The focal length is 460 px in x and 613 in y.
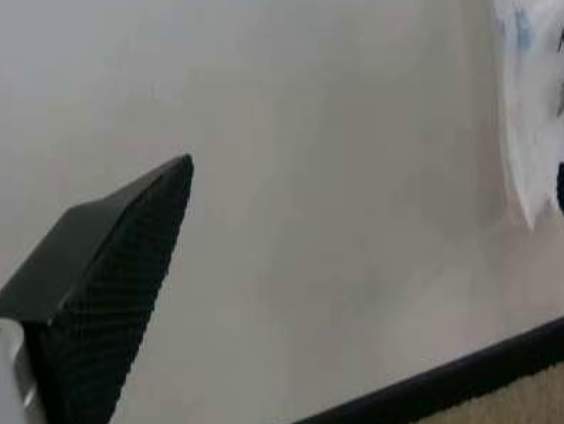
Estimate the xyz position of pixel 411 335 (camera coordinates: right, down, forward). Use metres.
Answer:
(0.159, 0.113, 0.556)

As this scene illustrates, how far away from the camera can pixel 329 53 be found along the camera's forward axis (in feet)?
1.46

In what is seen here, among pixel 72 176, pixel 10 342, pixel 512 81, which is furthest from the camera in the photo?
pixel 72 176

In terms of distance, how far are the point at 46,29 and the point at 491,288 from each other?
0.51 meters

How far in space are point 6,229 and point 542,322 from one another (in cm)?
61.2

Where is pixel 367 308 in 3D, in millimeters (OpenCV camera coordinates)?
(102, 85, 542)

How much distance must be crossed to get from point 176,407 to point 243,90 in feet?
0.98

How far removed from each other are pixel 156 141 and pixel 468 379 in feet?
1.40

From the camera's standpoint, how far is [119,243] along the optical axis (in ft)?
0.30

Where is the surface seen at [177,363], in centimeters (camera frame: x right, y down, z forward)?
(-11.6, 12.9, 55.4)

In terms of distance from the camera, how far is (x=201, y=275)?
1.701 feet

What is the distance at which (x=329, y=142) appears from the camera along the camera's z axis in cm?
47.6

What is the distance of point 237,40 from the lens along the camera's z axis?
0.44 meters

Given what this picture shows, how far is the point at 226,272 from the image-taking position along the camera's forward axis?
519 millimetres

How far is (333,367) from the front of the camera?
566mm

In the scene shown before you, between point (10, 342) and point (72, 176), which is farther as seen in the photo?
point (72, 176)

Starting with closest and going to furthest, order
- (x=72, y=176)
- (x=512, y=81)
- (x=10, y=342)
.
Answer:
1. (x=10, y=342)
2. (x=512, y=81)
3. (x=72, y=176)

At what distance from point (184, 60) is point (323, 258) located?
215 millimetres

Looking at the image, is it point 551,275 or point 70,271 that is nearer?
point 70,271

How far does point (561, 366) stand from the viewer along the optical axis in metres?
0.56

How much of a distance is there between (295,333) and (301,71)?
23.0 centimetres

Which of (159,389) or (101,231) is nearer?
(101,231)

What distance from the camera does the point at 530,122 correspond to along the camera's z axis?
15.15 inches
